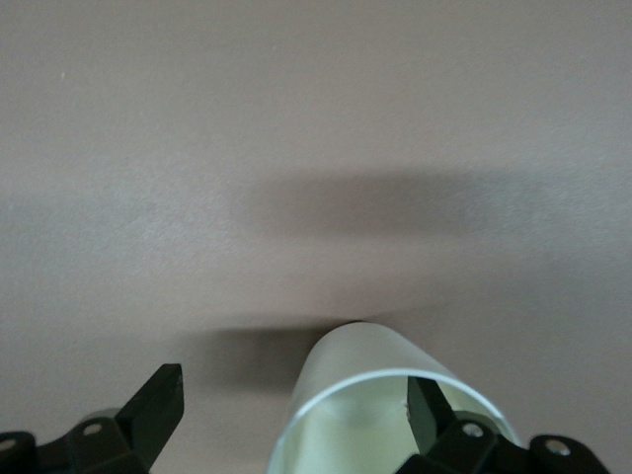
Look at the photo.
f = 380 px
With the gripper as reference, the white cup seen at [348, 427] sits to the right.
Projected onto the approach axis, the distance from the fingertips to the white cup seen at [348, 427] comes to 2.7 centimeters.
